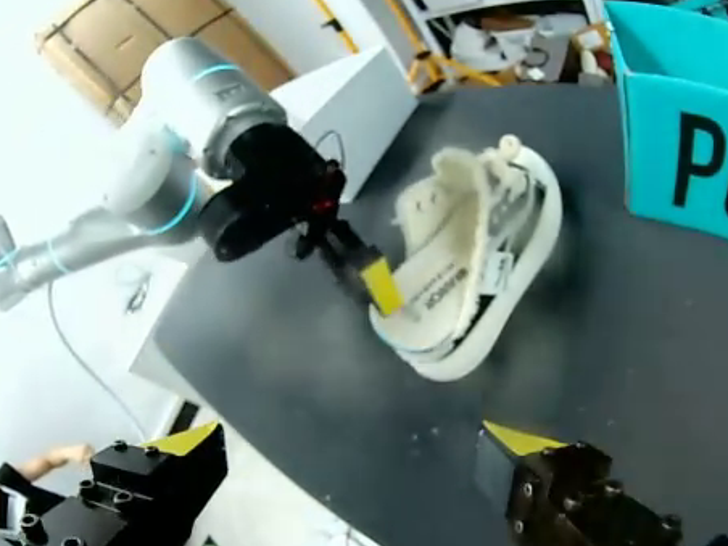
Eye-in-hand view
So how far away from us is the spot at 469,50 in this picture in centimetres? Round it. Spell it out.
Two hundred nine centimetres.
how much deeper in the frame is the spot at 306,264 than the spot at 330,169
Report lengths in centimetres. Round it. Spell it out.
Twenty-three centimetres.
Along the viewing direction, how far away is the spot at 115,314 in centimetres? Round it. Spell it out.
One hundred twenty-three centimetres.
